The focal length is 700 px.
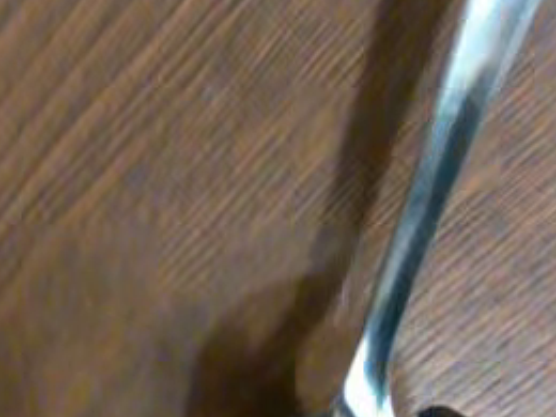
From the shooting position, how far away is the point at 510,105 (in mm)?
111

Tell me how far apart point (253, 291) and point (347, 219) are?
0.021 m

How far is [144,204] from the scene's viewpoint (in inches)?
4.70

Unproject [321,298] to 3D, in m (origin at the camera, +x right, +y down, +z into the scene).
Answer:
(0.007, 0.016, 0.124)

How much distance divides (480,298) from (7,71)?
8.8 cm

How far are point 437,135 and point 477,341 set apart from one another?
1.47 inches

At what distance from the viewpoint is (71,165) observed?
0.117m

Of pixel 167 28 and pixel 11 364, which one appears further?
pixel 11 364

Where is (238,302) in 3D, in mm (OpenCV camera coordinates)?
(-7, 17, 125)

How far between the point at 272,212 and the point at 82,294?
0.128 feet

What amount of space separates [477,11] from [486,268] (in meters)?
0.041

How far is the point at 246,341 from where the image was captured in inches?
5.03

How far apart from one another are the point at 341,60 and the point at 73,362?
0.075m

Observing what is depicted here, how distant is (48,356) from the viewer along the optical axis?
0.131m

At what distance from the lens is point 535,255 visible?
119 millimetres

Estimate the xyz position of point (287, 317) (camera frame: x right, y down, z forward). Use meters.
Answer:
(0.001, 0.019, 0.126)

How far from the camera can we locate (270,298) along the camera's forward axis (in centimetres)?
12.4

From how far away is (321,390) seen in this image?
0.428 feet

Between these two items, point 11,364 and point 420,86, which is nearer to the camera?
point 420,86

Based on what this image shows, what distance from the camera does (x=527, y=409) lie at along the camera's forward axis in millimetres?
130
